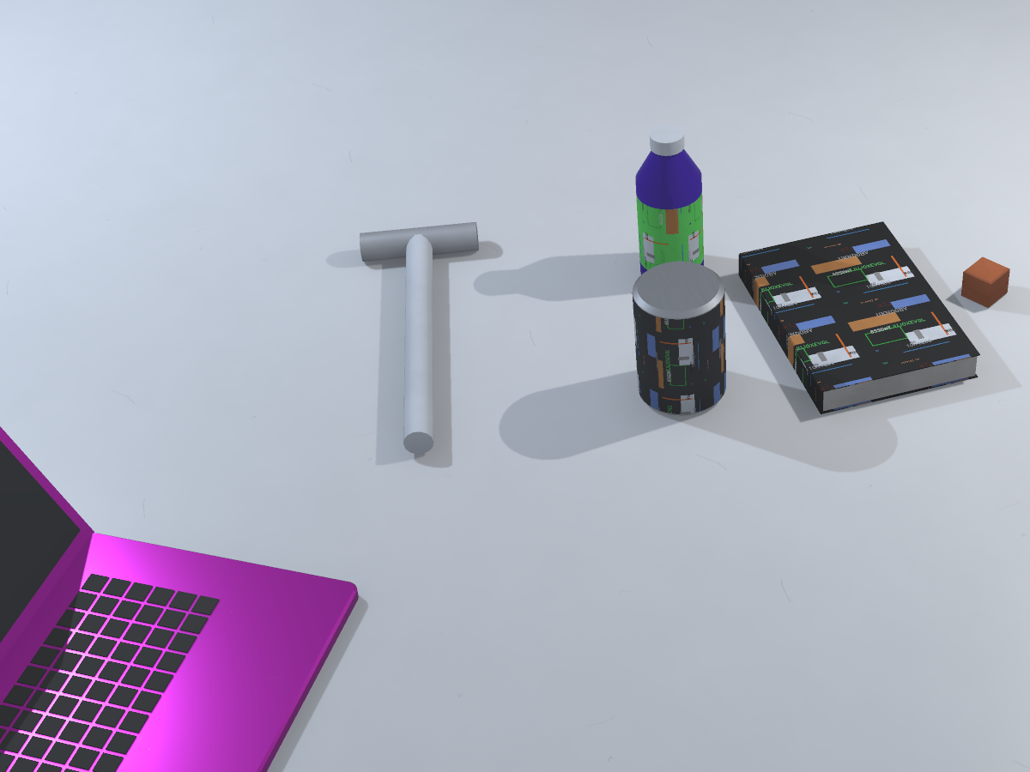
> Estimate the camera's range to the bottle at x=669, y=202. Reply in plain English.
Around 1.52 metres.
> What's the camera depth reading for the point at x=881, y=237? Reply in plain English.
It's 1.57 metres away.
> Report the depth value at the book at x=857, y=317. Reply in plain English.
It's about 1.49 metres away.
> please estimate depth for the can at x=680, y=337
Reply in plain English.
Its depth is about 1.39 metres.
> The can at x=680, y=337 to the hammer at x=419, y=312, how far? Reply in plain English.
Just about 0.27 metres.
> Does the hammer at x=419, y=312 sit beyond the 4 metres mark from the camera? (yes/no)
no
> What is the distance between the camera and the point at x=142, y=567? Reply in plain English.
The depth is 1.36 metres.
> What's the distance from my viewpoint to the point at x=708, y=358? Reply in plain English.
Looks like 1.42 metres.
